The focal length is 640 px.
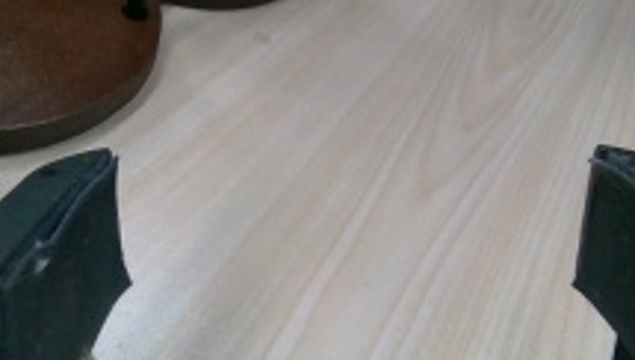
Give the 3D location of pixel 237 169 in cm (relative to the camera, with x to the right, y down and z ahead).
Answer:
(-2.5, -0.3, 19.6)

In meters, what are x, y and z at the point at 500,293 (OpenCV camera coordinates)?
(0.055, 0.034, 0.198)

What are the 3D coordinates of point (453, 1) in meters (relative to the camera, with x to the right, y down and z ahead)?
(0.062, -0.083, 0.295)

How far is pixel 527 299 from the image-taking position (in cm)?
20.0

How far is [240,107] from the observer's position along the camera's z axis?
21.2cm

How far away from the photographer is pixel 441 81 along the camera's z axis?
25.5 centimetres

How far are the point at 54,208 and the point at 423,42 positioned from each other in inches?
8.37

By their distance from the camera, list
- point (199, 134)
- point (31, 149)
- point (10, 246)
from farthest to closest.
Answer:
point (199, 134), point (31, 149), point (10, 246)

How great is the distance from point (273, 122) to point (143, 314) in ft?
0.26

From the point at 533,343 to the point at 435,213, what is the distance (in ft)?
0.16

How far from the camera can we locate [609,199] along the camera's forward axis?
0.09 metres

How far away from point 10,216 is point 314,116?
0.496 feet

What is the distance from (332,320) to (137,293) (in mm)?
52

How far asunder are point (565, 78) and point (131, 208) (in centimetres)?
20.0

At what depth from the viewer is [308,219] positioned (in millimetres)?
193

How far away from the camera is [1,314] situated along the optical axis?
6.3 cm

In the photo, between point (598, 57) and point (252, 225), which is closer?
point (252, 225)

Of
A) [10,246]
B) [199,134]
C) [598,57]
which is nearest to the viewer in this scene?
[10,246]

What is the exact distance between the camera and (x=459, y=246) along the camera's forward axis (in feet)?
0.67

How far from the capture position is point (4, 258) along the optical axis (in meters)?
0.07

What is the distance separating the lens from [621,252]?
3.47 inches

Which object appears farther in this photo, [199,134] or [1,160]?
[199,134]

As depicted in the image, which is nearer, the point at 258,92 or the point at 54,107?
the point at 54,107
